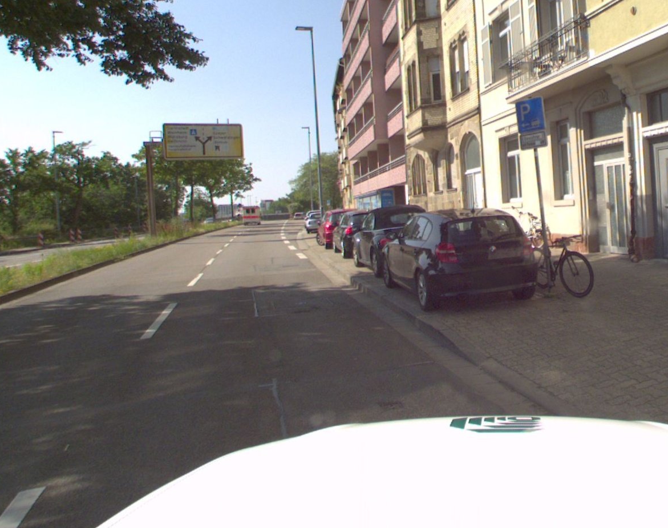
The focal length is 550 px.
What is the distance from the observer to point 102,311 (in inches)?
443

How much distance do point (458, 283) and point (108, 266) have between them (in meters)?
17.5

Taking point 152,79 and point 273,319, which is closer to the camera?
point 273,319

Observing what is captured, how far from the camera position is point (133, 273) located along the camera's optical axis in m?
19.0

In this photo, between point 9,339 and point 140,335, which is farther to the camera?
point 9,339

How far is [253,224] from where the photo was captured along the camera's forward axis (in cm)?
8162

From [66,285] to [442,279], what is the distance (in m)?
12.3

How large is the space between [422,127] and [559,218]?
31.8ft

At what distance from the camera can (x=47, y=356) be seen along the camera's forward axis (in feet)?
25.4

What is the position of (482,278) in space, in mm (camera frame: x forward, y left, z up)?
(7320, -2023, -215)

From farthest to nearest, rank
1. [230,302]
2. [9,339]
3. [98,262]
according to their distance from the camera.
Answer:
[98,262] > [230,302] > [9,339]

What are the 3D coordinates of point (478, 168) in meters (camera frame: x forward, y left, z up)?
(18.79, -5.09, 3.29)

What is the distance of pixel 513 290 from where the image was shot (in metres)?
8.34

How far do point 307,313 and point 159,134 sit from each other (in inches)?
1211

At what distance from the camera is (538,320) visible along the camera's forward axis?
655 centimetres

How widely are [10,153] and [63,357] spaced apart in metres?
52.0

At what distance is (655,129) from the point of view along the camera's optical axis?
9401 millimetres

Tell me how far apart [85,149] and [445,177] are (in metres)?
55.3

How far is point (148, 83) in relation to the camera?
11833mm

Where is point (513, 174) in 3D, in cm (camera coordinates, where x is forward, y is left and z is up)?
(1658, -564, 275)

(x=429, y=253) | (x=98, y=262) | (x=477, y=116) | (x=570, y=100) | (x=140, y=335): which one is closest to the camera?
(x=429, y=253)

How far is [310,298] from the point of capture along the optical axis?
10.9 m

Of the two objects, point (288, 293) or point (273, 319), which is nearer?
point (273, 319)
